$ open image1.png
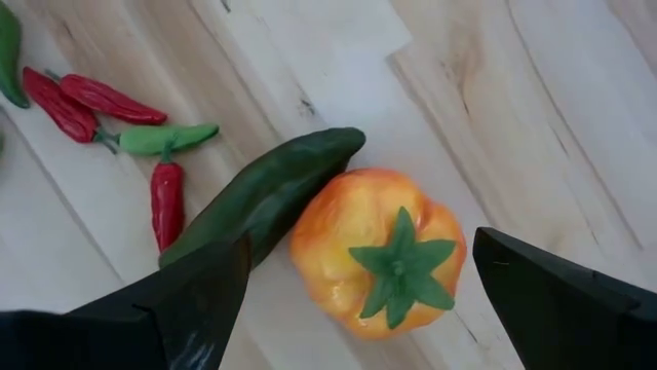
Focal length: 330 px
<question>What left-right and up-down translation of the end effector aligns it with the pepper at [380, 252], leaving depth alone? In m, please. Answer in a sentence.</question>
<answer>Relative to where the gripper currently aims, the pepper at [380, 252] lies 0.007m right and 0.014m down.</answer>
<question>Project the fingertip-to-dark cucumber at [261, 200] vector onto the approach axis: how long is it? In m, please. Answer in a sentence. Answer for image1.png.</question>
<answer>The gripper's remaining advance to be level with the dark cucumber at [261, 200] is 0.059m.</answer>
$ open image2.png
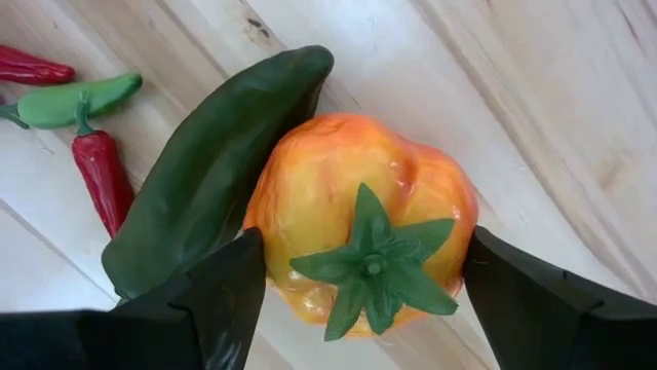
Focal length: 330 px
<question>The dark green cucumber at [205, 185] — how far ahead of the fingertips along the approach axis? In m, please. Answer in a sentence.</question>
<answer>The along-axis distance from the fingertips to the dark green cucumber at [205, 185] works out to 0.025m.</answer>
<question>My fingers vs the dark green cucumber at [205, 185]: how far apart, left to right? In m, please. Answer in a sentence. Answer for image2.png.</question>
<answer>The lateral offset of the dark green cucumber at [205, 185] from the gripper fingertips is 0.061m left.</answer>
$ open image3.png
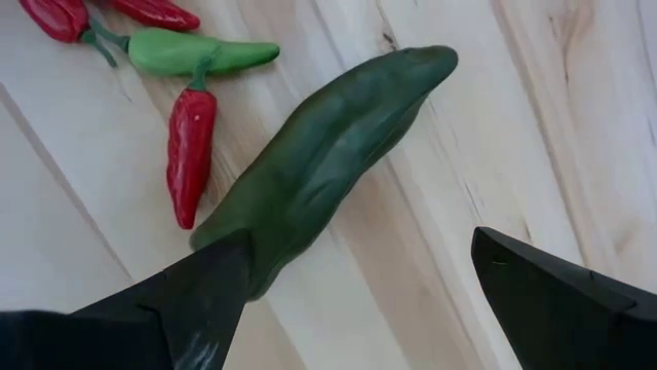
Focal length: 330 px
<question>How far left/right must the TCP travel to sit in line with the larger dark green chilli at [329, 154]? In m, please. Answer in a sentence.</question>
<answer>The side offset from the fingertips to the larger dark green chilli at [329, 154] works out to 0.013m left.</answer>
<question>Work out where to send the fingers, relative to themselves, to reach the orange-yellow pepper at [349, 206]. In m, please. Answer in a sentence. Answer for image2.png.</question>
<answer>For the tool tip to get to the orange-yellow pepper at [349, 206], move it 0.007m left, 0.020m up and 0.015m back.</answer>
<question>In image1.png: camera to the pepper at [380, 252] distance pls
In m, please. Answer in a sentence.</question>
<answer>The pepper at [380, 252] has a depth from the camera of 0.131m.</answer>
